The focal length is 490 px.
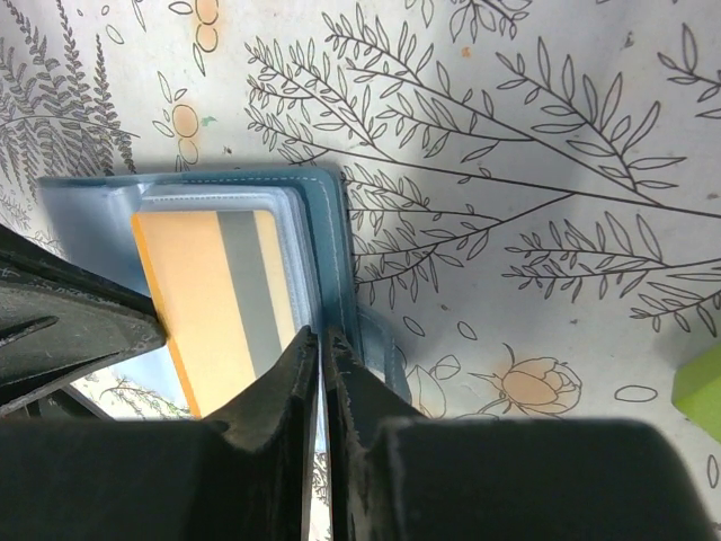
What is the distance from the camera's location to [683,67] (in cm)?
8.8

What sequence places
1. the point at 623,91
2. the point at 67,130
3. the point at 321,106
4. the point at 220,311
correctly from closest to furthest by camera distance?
1. the point at 623,91
2. the point at 321,106
3. the point at 220,311
4. the point at 67,130

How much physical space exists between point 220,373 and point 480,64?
128 mm

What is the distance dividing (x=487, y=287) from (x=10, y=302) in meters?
0.149

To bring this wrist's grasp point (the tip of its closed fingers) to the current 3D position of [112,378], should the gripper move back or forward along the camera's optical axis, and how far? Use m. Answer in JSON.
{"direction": "forward", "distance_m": 0.119}

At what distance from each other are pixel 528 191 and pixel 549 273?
0.019m

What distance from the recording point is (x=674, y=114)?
0.091 metres

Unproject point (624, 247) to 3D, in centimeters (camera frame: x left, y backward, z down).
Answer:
(-5.3, -10.3, -0.5)

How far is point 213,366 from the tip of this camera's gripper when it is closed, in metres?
0.048

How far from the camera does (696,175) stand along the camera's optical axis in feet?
0.303

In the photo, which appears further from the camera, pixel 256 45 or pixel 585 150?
pixel 256 45

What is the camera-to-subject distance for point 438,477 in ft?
0.107

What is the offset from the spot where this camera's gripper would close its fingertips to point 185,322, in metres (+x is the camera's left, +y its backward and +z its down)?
(0.049, -0.018, -0.002)

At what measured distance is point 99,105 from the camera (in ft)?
0.591

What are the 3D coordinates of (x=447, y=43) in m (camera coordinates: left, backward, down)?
(-0.018, -0.106, -0.049)

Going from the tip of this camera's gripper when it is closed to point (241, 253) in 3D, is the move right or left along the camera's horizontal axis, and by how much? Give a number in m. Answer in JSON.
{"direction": "left", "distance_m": 0.024}

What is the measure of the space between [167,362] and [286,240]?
4.60 inches

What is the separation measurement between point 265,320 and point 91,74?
0.117 meters

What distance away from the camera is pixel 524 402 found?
12.9 centimetres

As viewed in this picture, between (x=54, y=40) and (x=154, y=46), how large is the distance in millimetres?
62

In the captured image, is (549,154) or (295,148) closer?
(549,154)

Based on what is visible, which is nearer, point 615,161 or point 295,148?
point 615,161

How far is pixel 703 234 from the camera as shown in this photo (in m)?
0.095

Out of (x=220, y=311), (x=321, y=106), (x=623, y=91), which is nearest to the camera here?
(x=623, y=91)

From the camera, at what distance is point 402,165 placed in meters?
0.122

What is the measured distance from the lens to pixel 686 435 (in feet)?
0.361

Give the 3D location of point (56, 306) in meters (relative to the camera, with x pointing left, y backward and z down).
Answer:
(0.101, -0.154, 0.012)
